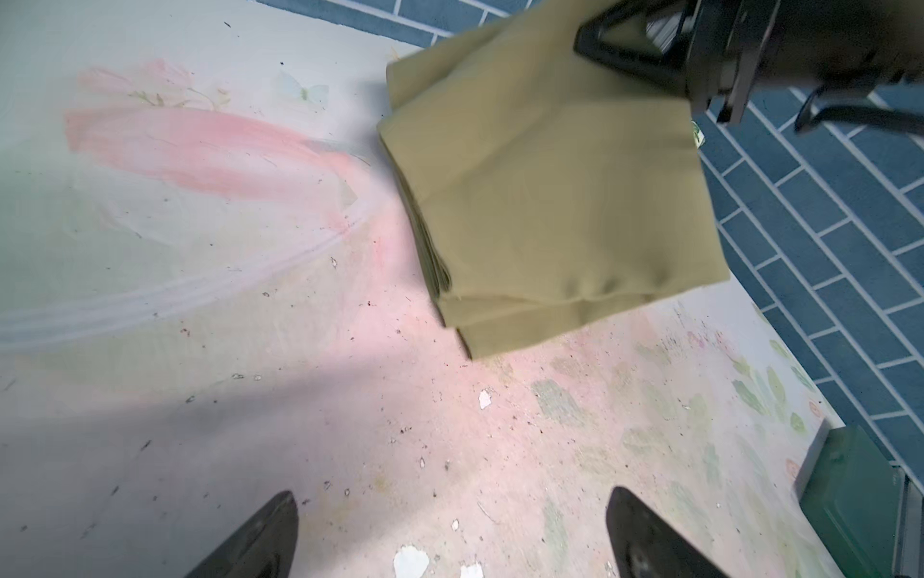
<question>side-to-side offset of the khaki skirt located at (549, 201) from fingertips</question>
<answer>Probably 0.064 meters right.</answer>
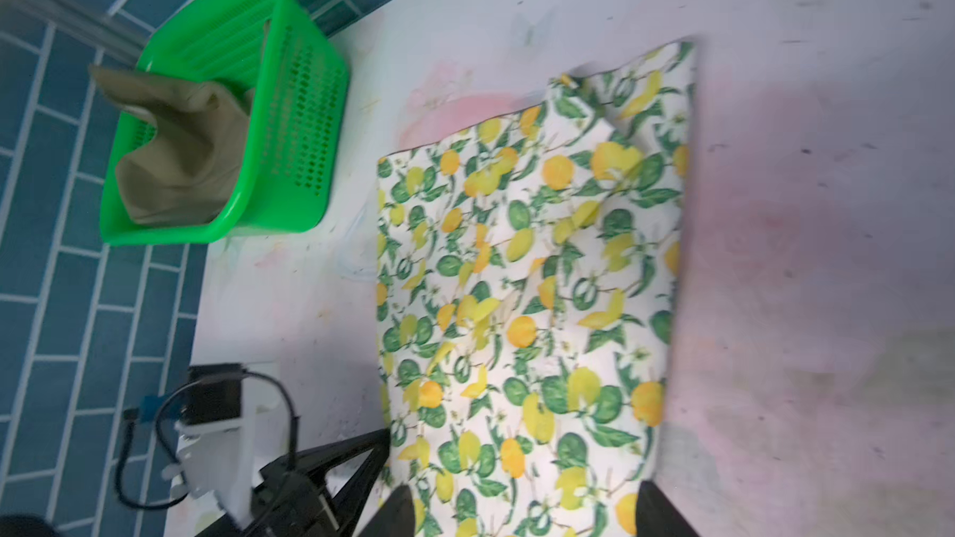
<question>side-to-side offset of the printed cloth located at (525, 293) from fingertips</question>
<answer>Probably 0.007 meters right.</answer>
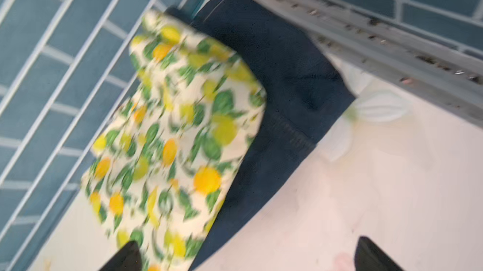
<question>side-to-side offset of the dark blue denim skirt located at (282, 78) from fingertips</question>
<answer>Probably 0.037 meters right.</answer>
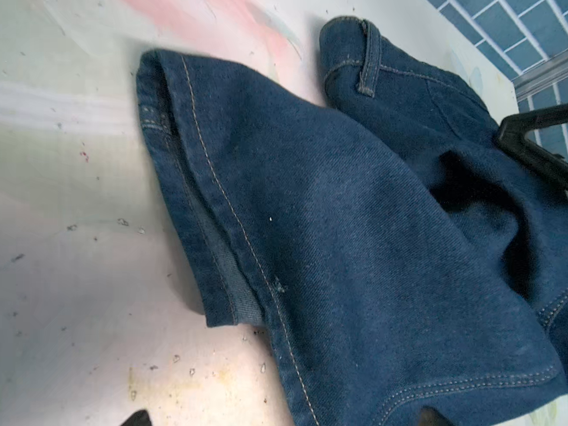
<question>side-to-side offset of the skirt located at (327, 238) from fingertips</question>
<answer>Probably 0.022 meters right.</answer>
